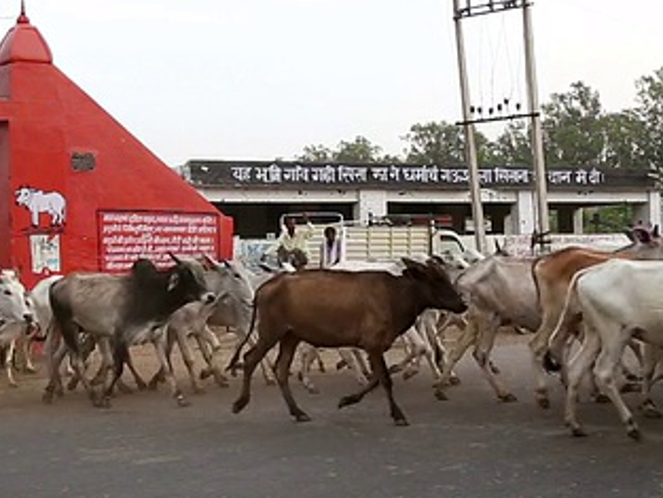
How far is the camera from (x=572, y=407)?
907cm

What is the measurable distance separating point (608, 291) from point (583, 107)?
204ft

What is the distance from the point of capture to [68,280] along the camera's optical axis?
42.2 feet

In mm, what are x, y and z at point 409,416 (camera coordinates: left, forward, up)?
(-770, 10443, -1647)

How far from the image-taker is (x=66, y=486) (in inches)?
300

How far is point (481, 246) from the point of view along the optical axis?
2328 centimetres

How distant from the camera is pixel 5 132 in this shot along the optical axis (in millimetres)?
18765

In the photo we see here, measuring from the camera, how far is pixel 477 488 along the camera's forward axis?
23.2 feet

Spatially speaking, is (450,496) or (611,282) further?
(611,282)

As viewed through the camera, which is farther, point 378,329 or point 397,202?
point 397,202

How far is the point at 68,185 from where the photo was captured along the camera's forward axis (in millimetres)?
19250

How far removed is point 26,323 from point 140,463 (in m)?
4.81

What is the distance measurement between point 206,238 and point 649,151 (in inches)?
1841

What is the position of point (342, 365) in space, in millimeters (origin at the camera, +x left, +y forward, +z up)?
(-149, 15120, -1662)

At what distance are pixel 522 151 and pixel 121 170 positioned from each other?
50633 millimetres

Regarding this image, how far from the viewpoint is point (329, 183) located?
121 feet

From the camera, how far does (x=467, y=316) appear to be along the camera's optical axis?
12262mm

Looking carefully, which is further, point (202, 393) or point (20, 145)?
point (20, 145)

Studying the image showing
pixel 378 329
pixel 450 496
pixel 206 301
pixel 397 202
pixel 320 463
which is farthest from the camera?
pixel 397 202

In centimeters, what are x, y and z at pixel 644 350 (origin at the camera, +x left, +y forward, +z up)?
(-311, 1058, -101)

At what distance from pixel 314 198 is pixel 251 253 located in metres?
11.0

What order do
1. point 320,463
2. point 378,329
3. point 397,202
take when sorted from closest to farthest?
point 320,463 < point 378,329 < point 397,202

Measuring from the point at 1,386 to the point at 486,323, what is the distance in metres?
7.14
